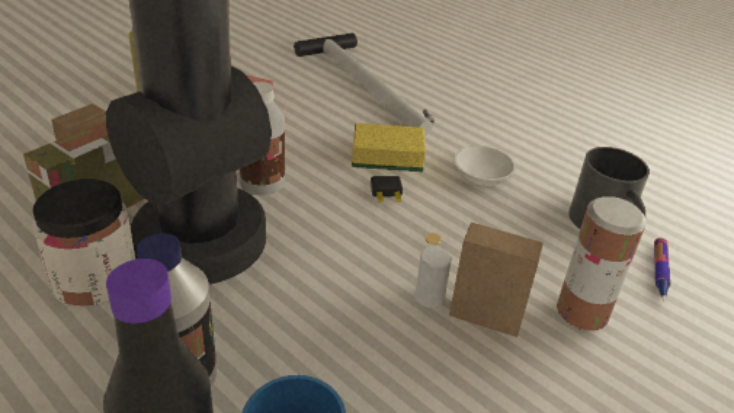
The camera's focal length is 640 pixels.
[request] camera to the sponge at pixel x=388, y=147 distance pls
[reply] 82.4 centimeters.
[request] Looking at this photo, what's the depth of the hammer at pixel x=362, y=76?
[reply] 100.6 centimeters.
[request] how far away is the bowl at pixel x=484, y=165 from the camera in this shot
[reply] 85.8 centimeters.
